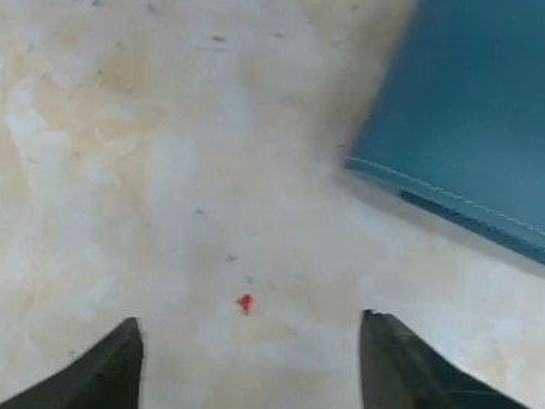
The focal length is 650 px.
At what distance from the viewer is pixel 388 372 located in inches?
4.72

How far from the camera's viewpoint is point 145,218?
20.6 centimetres

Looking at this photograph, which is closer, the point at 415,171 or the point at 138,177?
the point at 415,171

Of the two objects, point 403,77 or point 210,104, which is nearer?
point 403,77

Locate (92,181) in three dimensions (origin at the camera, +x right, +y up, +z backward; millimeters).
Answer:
(-57, 7, -208)

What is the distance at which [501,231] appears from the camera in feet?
0.590

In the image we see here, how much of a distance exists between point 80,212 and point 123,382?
0.103m

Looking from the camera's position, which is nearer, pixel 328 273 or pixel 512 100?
pixel 512 100

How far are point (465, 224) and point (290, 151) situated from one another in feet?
0.185

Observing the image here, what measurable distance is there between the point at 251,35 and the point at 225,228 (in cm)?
6.0

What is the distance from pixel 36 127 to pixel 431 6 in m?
0.127

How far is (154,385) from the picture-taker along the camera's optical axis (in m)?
0.202

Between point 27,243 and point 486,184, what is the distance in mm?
142

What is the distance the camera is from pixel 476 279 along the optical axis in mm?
195

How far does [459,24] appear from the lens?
0.600 feet

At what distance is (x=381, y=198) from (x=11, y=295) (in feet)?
0.401

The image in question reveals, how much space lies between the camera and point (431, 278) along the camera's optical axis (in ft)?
0.643

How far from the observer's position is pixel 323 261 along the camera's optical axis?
199mm

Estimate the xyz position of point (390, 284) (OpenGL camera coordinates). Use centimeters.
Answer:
(3.5, -2.4, -19.7)

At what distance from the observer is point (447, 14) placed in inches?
7.24

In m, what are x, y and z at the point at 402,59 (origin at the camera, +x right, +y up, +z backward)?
(0.036, 0.040, -0.186)
